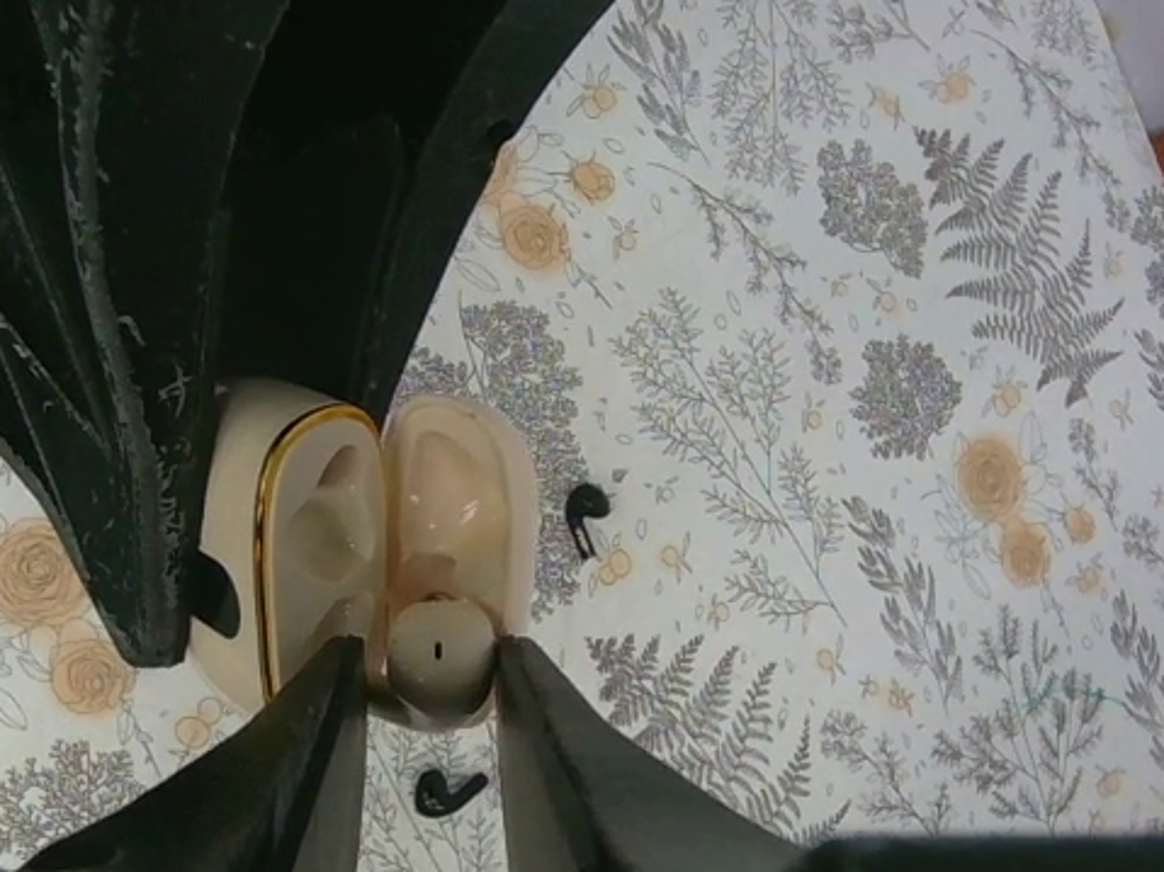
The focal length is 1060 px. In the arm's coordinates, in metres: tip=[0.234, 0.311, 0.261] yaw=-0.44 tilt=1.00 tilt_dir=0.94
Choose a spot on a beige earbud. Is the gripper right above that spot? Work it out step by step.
Beige earbud: pixel (443, 635)
Going straight down, the gripper lands at: (429, 660)
Offset right in the picture ≈ -0.001 m
Offset up in the picture ≈ 0.004 m
Picture right, in the arm's axes = (cos(yaw), sin(yaw)) = (cos(-0.44), sin(-0.44)) = (0.905, -0.426)
Picture up, in the arm's axes = (-sin(yaw), cos(yaw)) = (0.426, 0.905)
Move = offset right × picture right + offset up × picture up = -0.001 × (0.905, -0.426) + 0.004 × (0.426, 0.905) = (0.001, 0.004) m
Target = tip + move = (0.234, 0.311) + (0.001, 0.004) = (0.235, 0.315) m
Distance to move = √(0.001² + 0.004²) = 0.004 m
Lined up (within 0.02 m)? 0.004 < 0.02, so yes
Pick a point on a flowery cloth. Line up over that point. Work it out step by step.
Flowery cloth: pixel (822, 307)
Going straight down, the gripper lands at: (429, 660)
Offset right in the picture ≈ 0.259 m
Offset up in the picture ≈ 0.153 m
Picture right, in the arm's axes = (cos(yaw), sin(yaw)) = (cos(-0.44), sin(-0.44)) = (0.905, -0.426)
Picture up, in the arm's axes = (-sin(yaw), cos(yaw)) = (0.426, 0.905)
Move = offset right × picture right + offset up × picture up = 0.259 × (0.905, -0.426) + 0.153 × (0.426, 0.905) = (0.300, 0.028) m
Target = tip + move = (0.234, 0.311) + (0.300, 0.028) = (0.534, 0.339) m
Distance to move = √(0.300² + 0.028²) = 0.301 m
Lined up before the move (within 0.02 m)? 0.301 ≥ 0.02, so no
